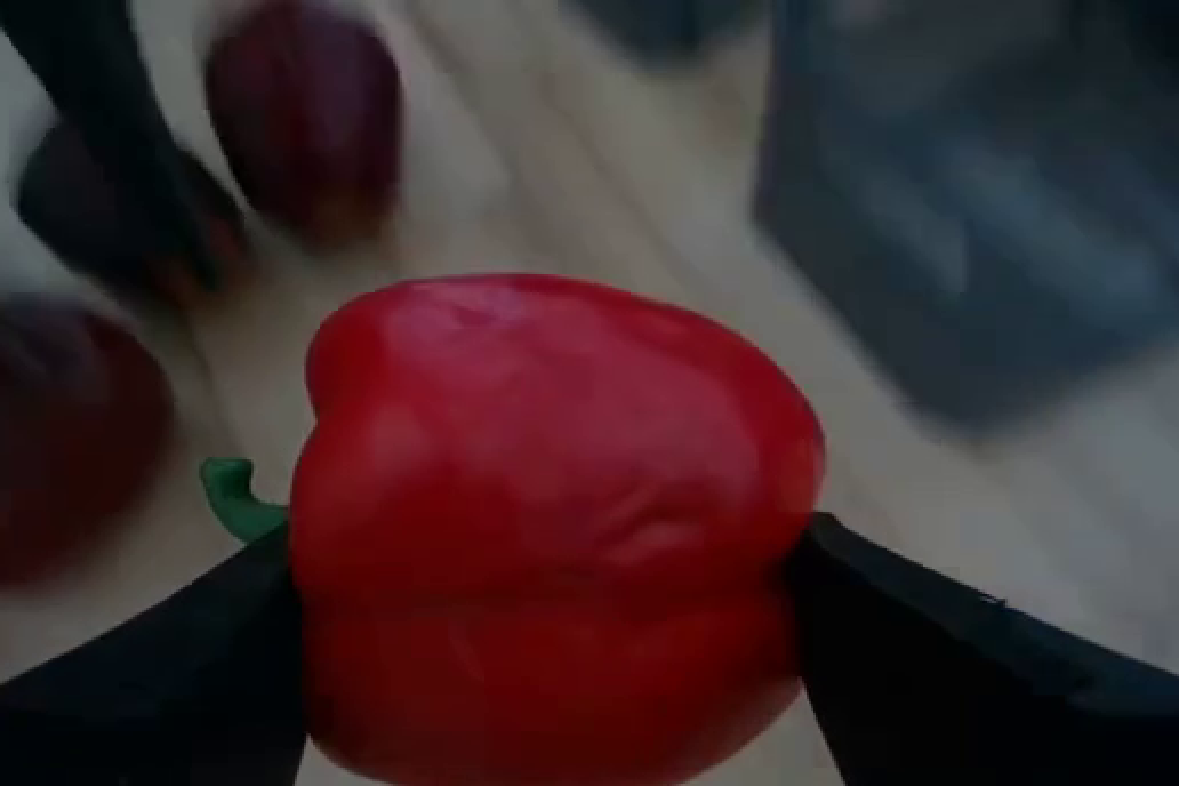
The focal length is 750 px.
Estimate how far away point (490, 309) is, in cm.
9.2
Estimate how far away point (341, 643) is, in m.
0.084
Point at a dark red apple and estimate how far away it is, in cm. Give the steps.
Position in the image: (305, 87)
Edge pixels: (213, 122), (400, 122)
Size in pixels = 400 - 213 = 187 px
Physical size ≈ 6.3 cm
Depth = focal length * physical size / size in pixels = 750 * 6.3 / 187 = 25.3 cm
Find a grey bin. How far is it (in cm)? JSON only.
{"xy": [983, 206], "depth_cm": 26.0}
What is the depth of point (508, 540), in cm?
8.0
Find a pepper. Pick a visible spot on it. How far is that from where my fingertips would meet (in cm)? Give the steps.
Where the fingertips would meet: pixel (563, 544), depth ≈ 10.9 cm
Pepper: pixel (563, 464), depth ≈ 8.2 cm
Forward = object depth - fingertip depth = 8.2 - 10.9 = -2.7 cm
Right of the fingertips ≈ -0.3 cm
Down from the fingertips ≈ -1.3 cm
Distance = sqrt(forward^2 + right^2 + down^2) = sqrt((-2.7)^2 + (-0.3)^2 + (-1.3)^2) = 3.0 cm
